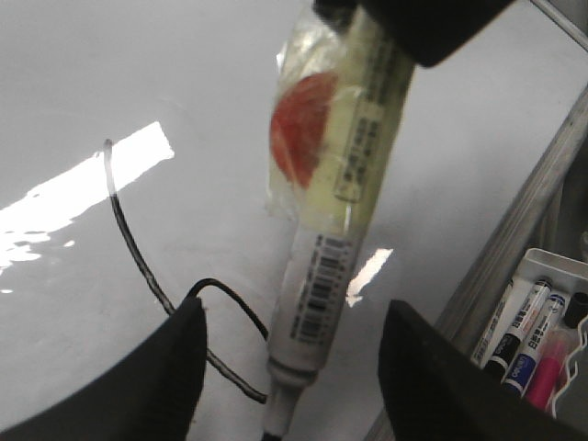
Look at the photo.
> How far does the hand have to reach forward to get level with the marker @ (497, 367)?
20.4 centimetres
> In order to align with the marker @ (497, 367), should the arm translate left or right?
Right
